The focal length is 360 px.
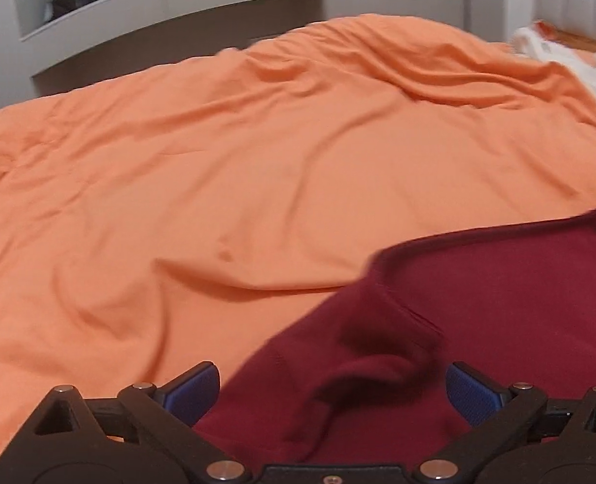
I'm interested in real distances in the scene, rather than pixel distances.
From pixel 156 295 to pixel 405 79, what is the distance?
2.015ft

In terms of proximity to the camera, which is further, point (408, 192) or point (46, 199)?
point (46, 199)

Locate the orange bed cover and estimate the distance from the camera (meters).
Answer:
[232, 162], 0.469 meters

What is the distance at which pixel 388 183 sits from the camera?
1.260ft

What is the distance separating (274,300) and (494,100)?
59.0cm

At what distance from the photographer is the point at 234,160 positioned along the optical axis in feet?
1.56

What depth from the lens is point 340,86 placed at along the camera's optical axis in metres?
0.65

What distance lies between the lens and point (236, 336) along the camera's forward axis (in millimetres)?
254

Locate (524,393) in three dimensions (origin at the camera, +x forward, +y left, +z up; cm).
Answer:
(8.1, -6.3, -4.1)

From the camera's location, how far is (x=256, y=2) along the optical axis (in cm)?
137.0

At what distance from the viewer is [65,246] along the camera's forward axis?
15.08 inches

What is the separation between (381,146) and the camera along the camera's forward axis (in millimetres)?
460

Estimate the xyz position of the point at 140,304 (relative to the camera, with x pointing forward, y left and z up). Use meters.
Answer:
(0.271, 0.128, -0.048)

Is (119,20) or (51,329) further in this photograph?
(119,20)

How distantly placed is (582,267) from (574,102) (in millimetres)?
539

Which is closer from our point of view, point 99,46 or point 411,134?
point 411,134

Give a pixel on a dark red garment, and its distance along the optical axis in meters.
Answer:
(523, 312), 0.205 meters

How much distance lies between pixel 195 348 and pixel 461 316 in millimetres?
187

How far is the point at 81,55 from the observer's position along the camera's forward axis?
130.9cm
